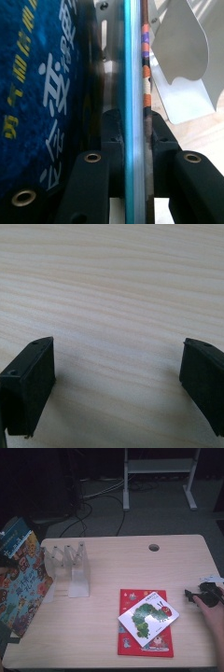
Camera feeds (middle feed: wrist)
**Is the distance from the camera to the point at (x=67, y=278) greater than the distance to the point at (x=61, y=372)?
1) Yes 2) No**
1) Yes

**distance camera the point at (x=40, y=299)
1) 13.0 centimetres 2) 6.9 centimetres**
1) 13.0 centimetres

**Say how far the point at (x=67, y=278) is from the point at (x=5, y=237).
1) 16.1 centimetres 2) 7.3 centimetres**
2) 7.3 centimetres

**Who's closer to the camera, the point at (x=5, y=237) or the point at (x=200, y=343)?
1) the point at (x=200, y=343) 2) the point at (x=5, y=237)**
1) the point at (x=200, y=343)

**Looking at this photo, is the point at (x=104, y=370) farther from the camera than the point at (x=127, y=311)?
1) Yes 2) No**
2) No

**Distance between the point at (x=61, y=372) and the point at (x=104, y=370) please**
2.3 centimetres

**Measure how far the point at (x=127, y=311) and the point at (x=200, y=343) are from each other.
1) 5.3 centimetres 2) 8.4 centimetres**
1) 5.3 centimetres

